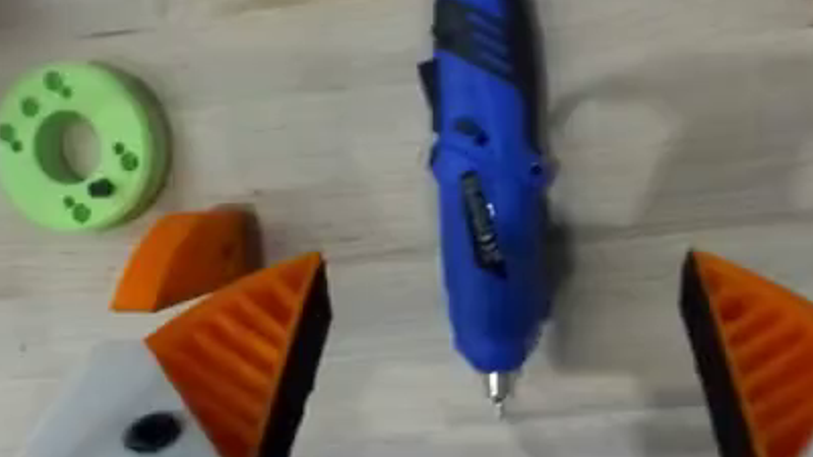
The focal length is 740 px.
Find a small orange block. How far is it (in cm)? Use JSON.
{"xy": [188, 258], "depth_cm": 33.5}
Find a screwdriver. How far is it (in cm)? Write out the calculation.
Location: (486, 165)
Endpoints: (431, 174), (550, 162)
Size in the image = sqrt((550 - 431)**2 + (174 - 162)**2) = 120 px
True size ~ 5.5 cm
Depth = focal length * true size / size in the image = 740 * 5.5 / 120 = 33.9 cm
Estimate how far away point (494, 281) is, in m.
0.335
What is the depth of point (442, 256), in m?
0.350
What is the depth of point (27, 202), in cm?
38.7
